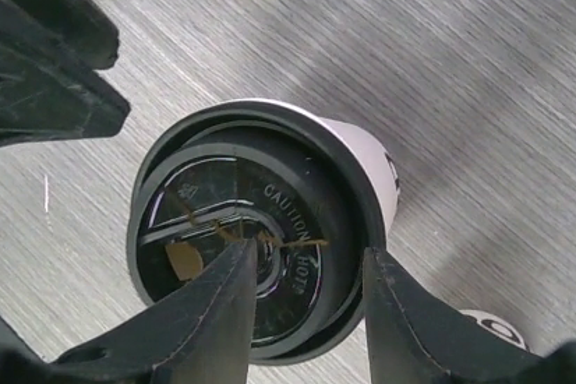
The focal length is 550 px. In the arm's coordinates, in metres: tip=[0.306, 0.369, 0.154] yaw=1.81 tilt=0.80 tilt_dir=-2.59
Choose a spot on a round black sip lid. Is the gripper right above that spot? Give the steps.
Round black sip lid: pixel (246, 169)
Going straight down, the gripper lands at: (316, 255)
Error right in the picture ≈ -0.022 m
Error up in the picture ≈ 0.024 m
Picture right, in the arm's axes = (cos(yaw), sin(yaw)) = (cos(1.81), sin(1.81)) = (-0.237, 0.972)
Picture up, in the arm's axes = (-sin(yaw), cos(yaw)) = (-0.972, -0.237)
Move = error right * picture right + error up * picture up = -0.022 * (-0.237, 0.972) + 0.024 * (-0.972, -0.237) = (-0.018, -0.027) m
Goal = tip + move = (0.306, 0.369) + (-0.018, -0.027) = (0.288, 0.342) m
Length of the move = sqrt((-0.018)^2 + (-0.027)^2) = 0.032 m
Lined up (within 0.02 m)? 0.032 >= 0.02, so no
